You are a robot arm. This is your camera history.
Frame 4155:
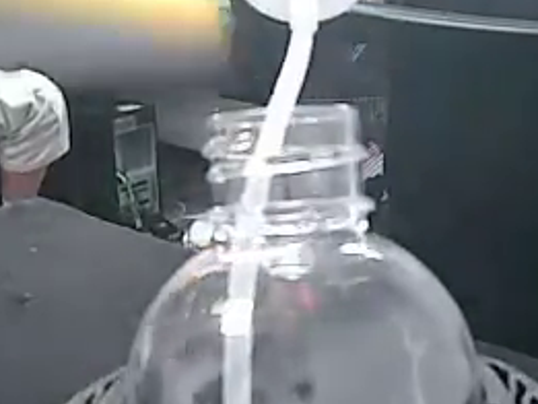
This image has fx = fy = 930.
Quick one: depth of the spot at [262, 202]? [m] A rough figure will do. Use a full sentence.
By my estimate, the spot at [262, 202] is 0.13 metres from the camera.

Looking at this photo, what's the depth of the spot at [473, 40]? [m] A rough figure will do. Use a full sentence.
The spot at [473, 40] has a depth from the camera of 0.82 metres.

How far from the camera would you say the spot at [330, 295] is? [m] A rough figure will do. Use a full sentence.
From where the picture was taken, the spot at [330, 295] is about 0.13 metres away.

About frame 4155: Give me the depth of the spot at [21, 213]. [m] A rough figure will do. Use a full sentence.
The distance from the camera to the spot at [21, 213] is 0.84 metres.

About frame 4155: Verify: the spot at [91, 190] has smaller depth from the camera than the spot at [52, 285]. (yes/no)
no

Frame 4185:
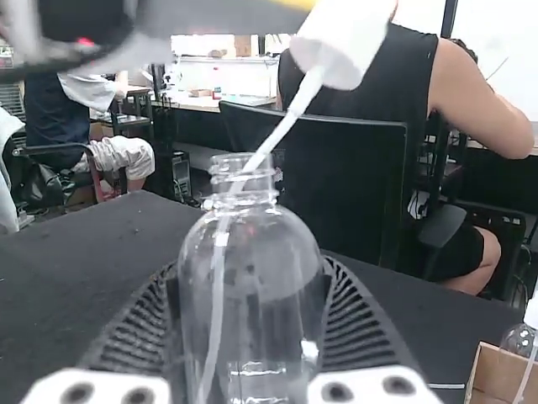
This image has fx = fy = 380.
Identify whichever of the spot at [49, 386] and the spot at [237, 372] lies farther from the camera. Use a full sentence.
Of the spot at [49, 386] and the spot at [237, 372], the more remote from the camera is the spot at [237, 372].

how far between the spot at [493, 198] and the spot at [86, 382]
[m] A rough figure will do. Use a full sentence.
The distance of the spot at [493, 198] from the spot at [86, 382] is about 1.83 metres.

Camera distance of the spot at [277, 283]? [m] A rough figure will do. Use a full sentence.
The spot at [277, 283] lies at roughly 0.12 metres from the camera.

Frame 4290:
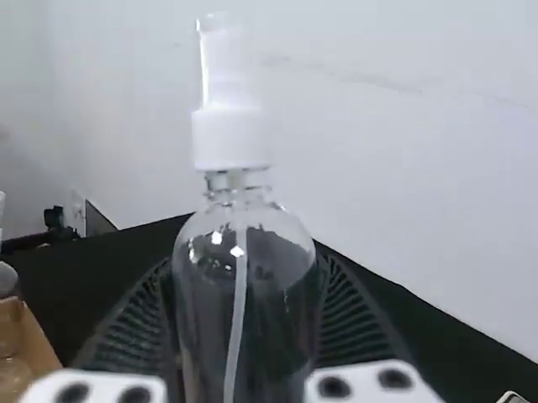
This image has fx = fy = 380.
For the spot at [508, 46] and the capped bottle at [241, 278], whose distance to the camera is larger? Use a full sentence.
Checking the spot at [508, 46] against the capped bottle at [241, 278], the farther from the camera turns out to be the spot at [508, 46].

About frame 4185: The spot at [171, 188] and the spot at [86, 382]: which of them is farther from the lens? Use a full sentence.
Between the spot at [171, 188] and the spot at [86, 382], the more distant from the lens is the spot at [171, 188].

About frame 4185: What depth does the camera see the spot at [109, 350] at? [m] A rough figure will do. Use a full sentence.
The estimated depth of the spot at [109, 350] from the camera is 0.10 metres.

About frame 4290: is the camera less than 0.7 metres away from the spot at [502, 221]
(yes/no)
yes

